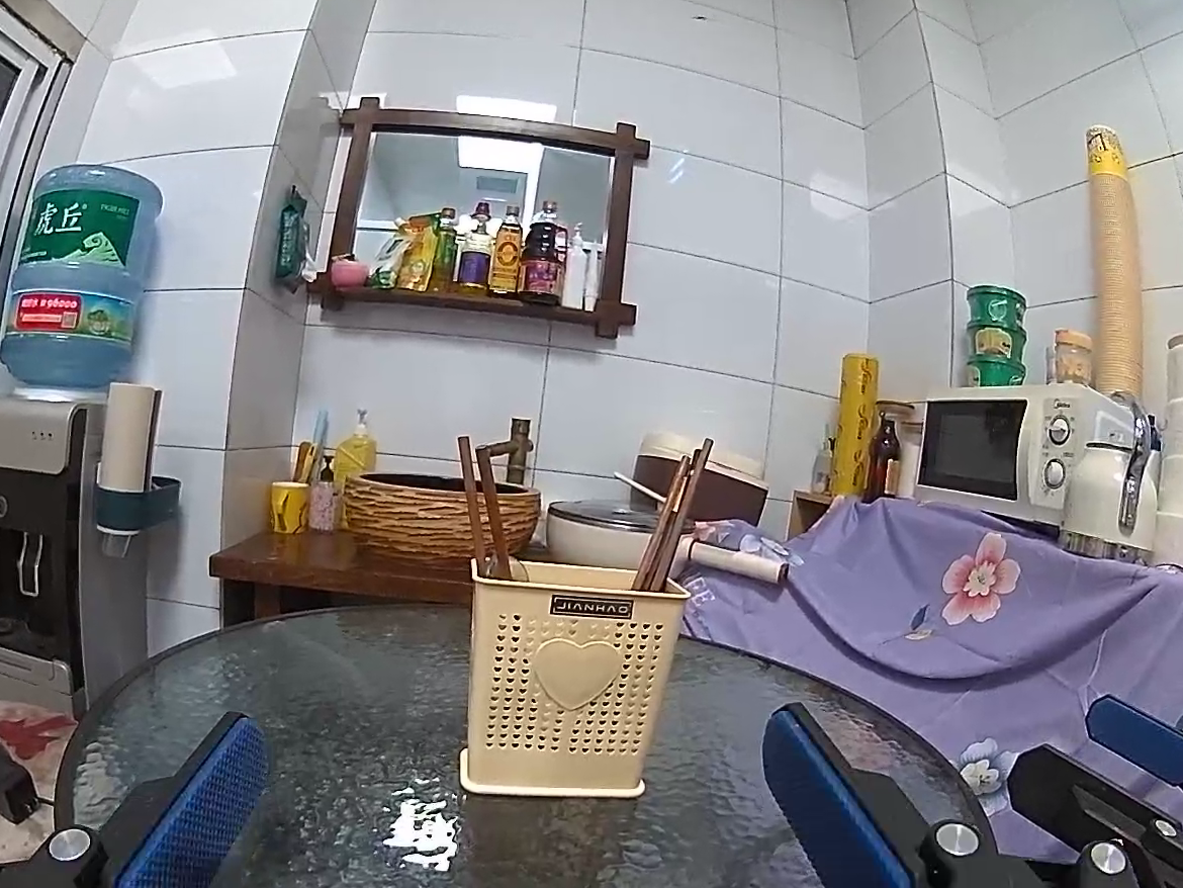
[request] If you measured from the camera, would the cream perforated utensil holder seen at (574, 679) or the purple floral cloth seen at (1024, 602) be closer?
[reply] The cream perforated utensil holder.
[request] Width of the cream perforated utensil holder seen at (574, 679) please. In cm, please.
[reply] Roughly 13.1cm.
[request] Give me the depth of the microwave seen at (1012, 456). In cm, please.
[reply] Roughly 85.7cm.
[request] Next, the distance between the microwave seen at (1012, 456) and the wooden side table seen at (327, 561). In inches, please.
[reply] Roughly 50.3in.
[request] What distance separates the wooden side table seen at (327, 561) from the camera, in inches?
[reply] Roughly 42.6in.
